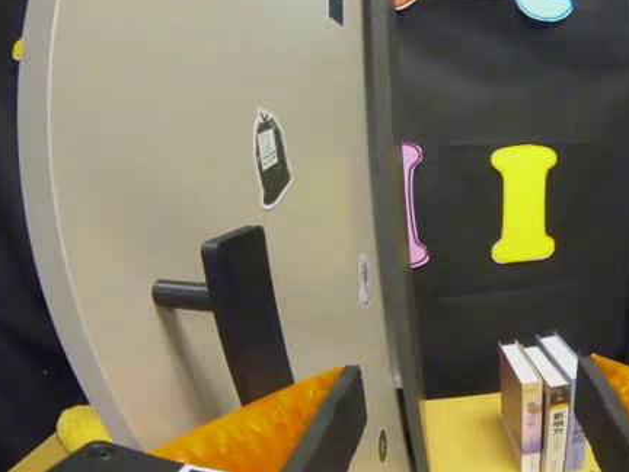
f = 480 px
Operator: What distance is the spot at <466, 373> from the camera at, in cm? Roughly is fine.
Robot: 107 cm
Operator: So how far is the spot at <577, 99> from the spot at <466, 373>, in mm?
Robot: 794 mm
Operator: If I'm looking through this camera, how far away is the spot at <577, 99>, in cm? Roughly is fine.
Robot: 87 cm
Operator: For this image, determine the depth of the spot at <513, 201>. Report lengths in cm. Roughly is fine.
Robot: 94 cm
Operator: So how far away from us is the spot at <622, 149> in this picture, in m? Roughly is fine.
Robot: 0.88 m
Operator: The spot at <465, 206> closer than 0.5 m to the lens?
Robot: No
